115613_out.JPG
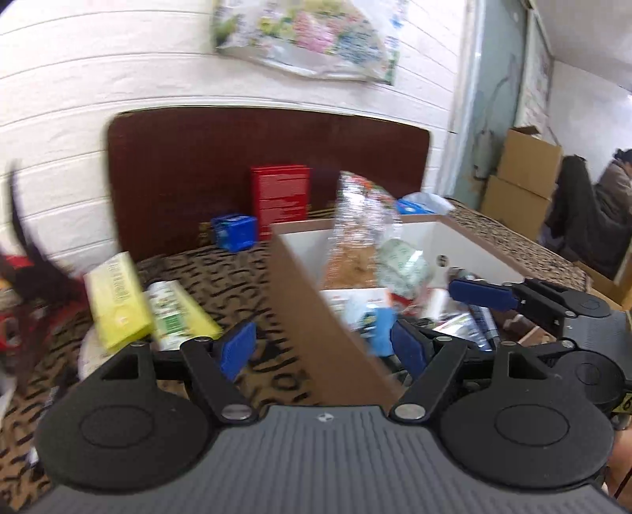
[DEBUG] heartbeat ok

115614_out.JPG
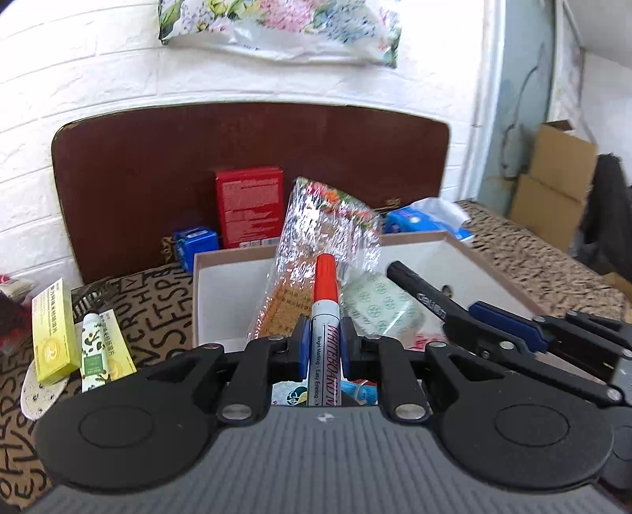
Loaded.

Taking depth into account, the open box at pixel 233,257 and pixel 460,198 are 848 millimetres apart.
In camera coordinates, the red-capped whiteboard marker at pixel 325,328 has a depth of 135 millimetres.
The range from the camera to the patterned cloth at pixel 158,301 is 344 millimetres.
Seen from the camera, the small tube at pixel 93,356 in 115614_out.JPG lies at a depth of 215 millimetres.
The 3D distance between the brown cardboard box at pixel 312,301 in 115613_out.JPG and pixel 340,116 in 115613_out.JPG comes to 462 millimetres.
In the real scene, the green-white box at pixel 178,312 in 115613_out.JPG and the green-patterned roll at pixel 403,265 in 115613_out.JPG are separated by 285 millimetres, point to point.
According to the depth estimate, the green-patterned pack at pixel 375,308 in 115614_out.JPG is 273 millimetres from the camera.
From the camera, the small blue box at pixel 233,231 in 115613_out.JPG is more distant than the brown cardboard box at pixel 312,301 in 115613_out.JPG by 217 millimetres.
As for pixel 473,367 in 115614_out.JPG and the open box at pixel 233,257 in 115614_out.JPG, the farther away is the open box at pixel 233,257 in 115614_out.JPG.
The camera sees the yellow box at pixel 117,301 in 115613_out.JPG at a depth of 274 millimetres.
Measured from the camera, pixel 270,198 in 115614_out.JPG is 432 millimetres away.
